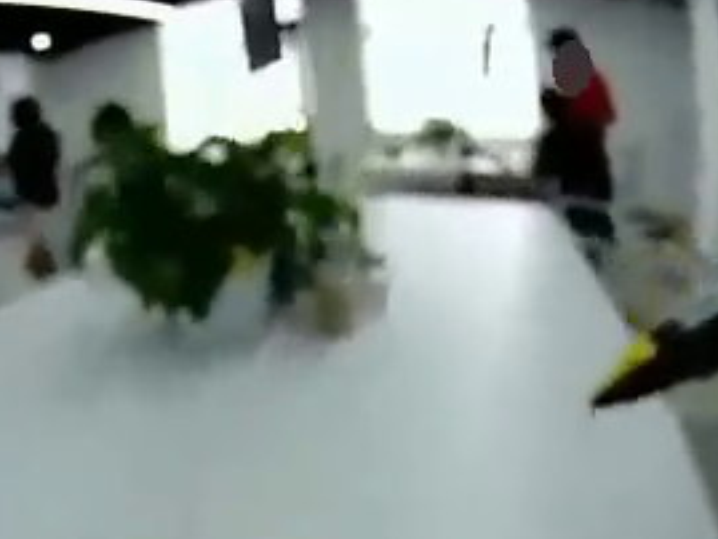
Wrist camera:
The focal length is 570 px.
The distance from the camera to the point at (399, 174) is 336.3 cm.
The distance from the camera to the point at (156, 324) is 84.0 cm.
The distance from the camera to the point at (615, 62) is 455.2 cm.
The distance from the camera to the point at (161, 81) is 549.2 cm.
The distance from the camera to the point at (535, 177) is 311.2 cm.
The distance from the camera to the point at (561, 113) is 310.4 cm.
